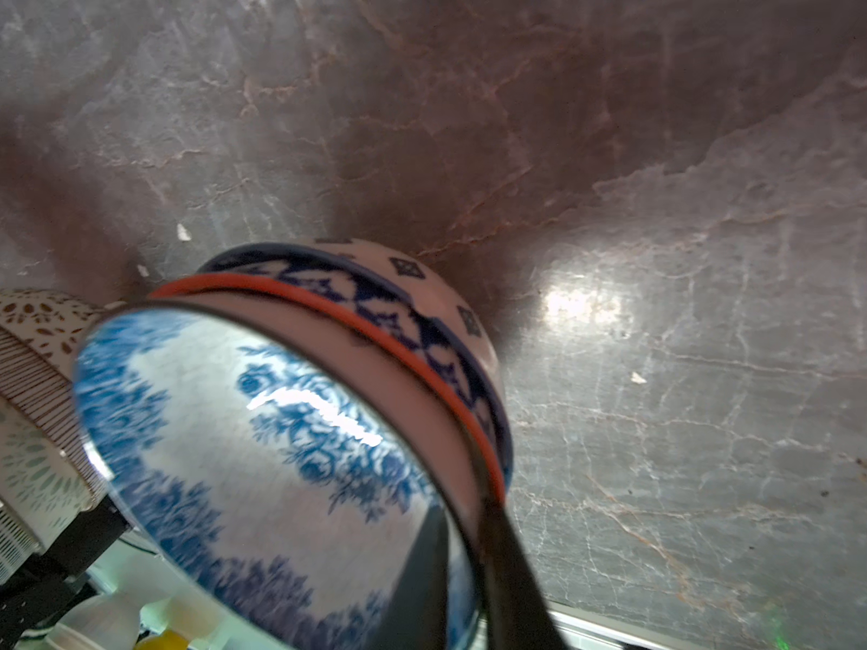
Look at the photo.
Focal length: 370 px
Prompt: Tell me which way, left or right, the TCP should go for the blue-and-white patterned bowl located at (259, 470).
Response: Left.

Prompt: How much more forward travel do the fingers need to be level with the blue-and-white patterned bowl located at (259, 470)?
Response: 3.5cm.

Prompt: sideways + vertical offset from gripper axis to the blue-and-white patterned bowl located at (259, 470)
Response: Left 7.6cm, down 2.1cm.

